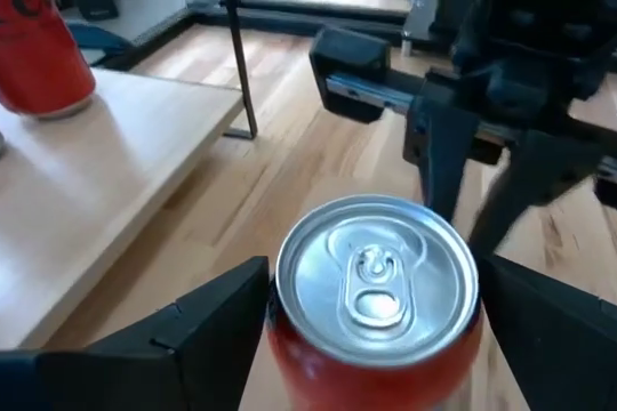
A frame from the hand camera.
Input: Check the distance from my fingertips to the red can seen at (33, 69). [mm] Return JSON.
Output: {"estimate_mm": 292}
